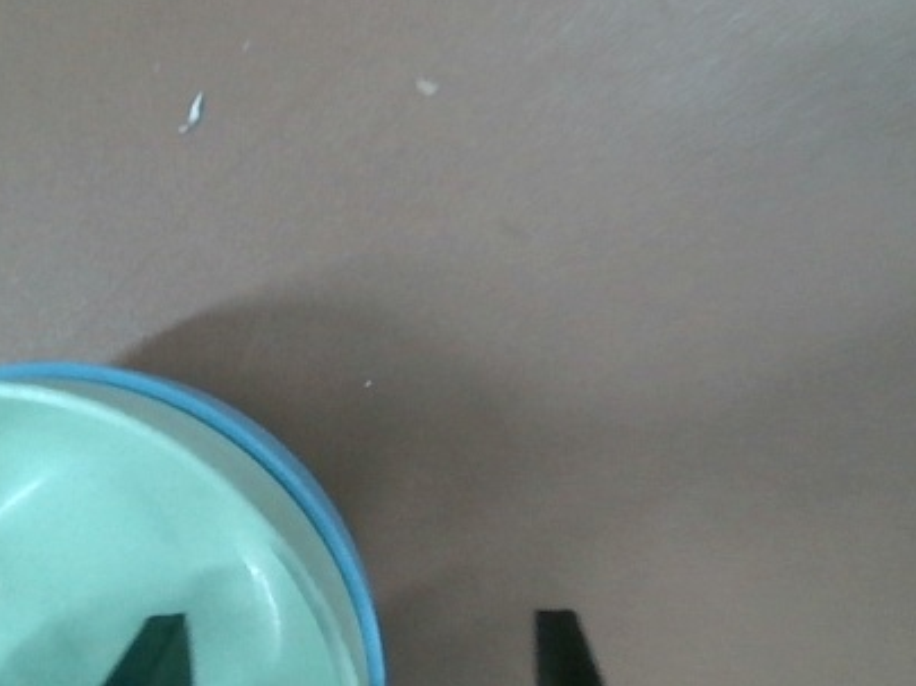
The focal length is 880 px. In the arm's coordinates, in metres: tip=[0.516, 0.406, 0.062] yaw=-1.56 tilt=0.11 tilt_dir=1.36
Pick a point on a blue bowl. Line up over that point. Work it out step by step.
Blue bowl: at (329, 542)
Going straight down, the gripper lands at: (362, 648)
Offset right in the picture ≈ -0.006 m
Offset up in the picture ≈ 0.019 m
Picture right, in the arm's axes = (cos(yaw), sin(yaw)) = (cos(-1.56), sin(-1.56)) = (0.011, -1.000)
Picture up, in the arm's axes = (-sin(yaw), cos(yaw)) = (1.000, 0.011)
Move = offset right · picture right + offset up · picture up = -0.006 · (0.011, -1.000) + 0.019 · (1.000, 0.011) = (0.019, 0.006) m
Goal = tip + move = (0.516, 0.406) + (0.019, 0.006) = (0.535, 0.412) m
Length of the move = √(0.019² + 0.006²) = 0.01992 m
Lined up before moving (within 0.02 m)? 0.01992 < 0.02, so yes
